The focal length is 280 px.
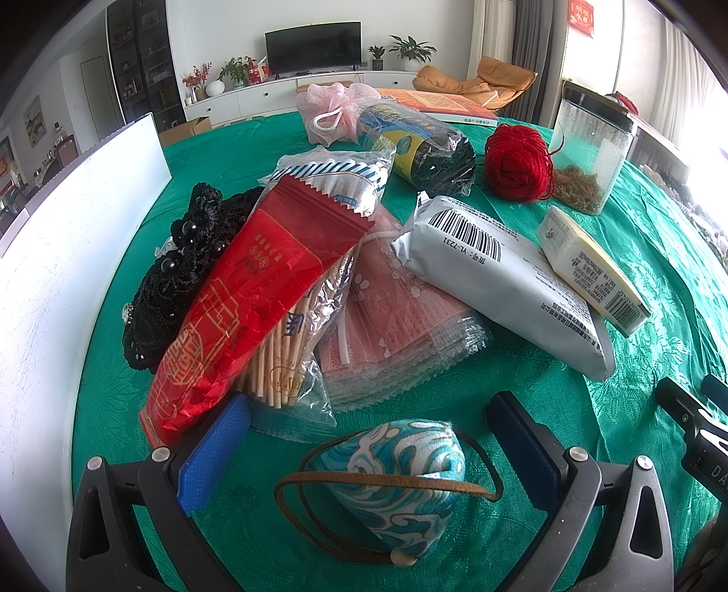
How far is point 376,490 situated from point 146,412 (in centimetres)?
9.8

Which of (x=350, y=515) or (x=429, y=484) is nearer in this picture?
(x=429, y=484)

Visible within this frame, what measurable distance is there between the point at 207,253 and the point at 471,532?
0.457ft

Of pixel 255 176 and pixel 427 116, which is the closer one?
pixel 427 116

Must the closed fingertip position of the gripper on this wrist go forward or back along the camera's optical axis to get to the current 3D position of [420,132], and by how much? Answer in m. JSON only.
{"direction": "forward", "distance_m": 0.038}

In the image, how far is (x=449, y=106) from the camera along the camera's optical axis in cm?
34.5

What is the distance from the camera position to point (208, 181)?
242 mm

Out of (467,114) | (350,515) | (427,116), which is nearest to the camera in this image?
(350,515)

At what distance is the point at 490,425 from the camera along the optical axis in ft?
0.337

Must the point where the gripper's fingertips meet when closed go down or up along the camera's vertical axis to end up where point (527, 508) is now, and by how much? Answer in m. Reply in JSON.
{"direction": "down", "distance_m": 0.046}

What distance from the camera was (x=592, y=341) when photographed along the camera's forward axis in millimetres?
90

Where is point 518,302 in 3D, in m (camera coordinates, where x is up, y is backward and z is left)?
(0.004, -0.097, -0.058)

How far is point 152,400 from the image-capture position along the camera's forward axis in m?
0.081

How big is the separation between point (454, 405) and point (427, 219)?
0.255 feet

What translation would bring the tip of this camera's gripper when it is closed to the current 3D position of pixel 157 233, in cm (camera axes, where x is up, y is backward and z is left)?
(10.7, -6.3, 19.1)

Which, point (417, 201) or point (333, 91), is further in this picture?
point (333, 91)

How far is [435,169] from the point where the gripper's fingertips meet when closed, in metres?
0.151

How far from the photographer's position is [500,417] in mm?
95

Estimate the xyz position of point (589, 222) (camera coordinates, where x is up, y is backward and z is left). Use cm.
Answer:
(8.9, -20.2, -21.7)

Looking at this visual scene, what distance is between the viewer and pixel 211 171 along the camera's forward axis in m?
0.258

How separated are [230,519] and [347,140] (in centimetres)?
34.0

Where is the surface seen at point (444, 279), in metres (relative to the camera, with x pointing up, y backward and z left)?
(0.013, -0.104, -0.029)

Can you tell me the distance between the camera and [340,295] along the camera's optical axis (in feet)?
0.409

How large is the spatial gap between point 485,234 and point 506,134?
16.2 centimetres

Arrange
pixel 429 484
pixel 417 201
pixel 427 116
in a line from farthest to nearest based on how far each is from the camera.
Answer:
1. pixel 427 116
2. pixel 417 201
3. pixel 429 484

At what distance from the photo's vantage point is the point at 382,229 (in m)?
0.131

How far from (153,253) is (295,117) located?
13.40 inches
